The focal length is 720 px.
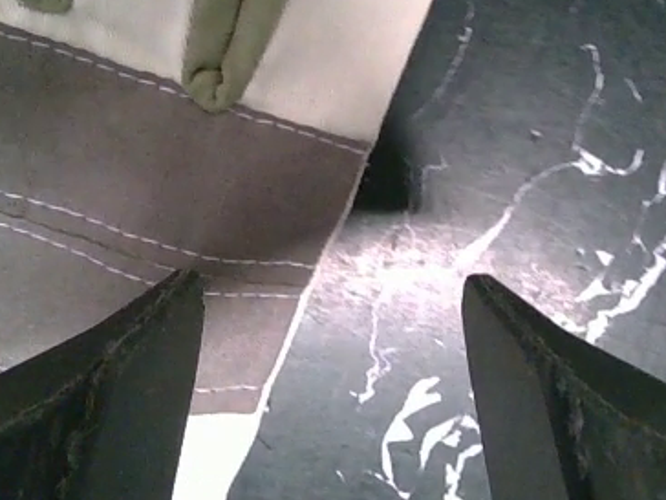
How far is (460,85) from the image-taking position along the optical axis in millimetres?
157

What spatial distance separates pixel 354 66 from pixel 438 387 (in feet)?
0.286

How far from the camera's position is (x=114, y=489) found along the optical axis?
0.095 metres

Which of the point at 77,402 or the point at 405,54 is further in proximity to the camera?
the point at 405,54

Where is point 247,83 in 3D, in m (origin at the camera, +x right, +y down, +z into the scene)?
(-0.018, -0.036, 0.153)

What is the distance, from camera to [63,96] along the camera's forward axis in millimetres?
150

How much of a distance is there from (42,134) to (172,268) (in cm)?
4.2

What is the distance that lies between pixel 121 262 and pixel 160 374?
6.0 cm

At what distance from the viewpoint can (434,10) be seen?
0.490 feet

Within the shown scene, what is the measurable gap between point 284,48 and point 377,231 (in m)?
0.048

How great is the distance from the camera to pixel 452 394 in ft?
0.630

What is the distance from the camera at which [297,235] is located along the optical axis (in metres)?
0.169

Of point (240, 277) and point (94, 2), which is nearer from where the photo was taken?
point (94, 2)

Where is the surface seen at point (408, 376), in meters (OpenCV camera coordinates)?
(0.020, 0.032, 0.188)

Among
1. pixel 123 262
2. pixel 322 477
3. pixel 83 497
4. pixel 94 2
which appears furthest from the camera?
pixel 322 477

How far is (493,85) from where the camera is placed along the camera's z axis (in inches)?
6.21

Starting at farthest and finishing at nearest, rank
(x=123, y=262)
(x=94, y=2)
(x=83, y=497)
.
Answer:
(x=123, y=262) > (x=94, y=2) > (x=83, y=497)

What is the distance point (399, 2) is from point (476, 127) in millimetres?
33

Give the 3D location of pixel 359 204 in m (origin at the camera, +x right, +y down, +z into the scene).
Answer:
(0.006, -0.011, 0.167)

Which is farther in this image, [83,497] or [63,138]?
[63,138]

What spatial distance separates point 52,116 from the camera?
0.152m

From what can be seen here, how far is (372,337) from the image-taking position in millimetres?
183

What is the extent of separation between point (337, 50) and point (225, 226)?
0.048 m
